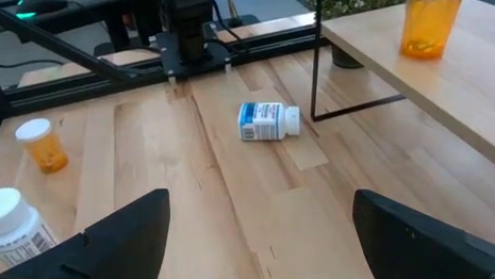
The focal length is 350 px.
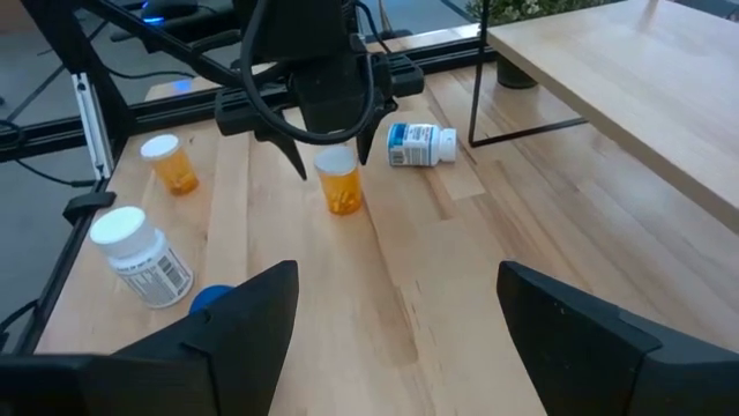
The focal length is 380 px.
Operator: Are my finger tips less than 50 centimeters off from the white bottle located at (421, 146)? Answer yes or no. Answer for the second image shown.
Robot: yes
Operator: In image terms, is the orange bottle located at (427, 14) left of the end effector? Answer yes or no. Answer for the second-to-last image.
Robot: no
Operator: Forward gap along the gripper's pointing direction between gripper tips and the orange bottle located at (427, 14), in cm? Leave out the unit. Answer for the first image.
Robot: 22.3
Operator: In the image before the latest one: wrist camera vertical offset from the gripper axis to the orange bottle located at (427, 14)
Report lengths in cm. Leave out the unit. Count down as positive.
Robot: -5.6
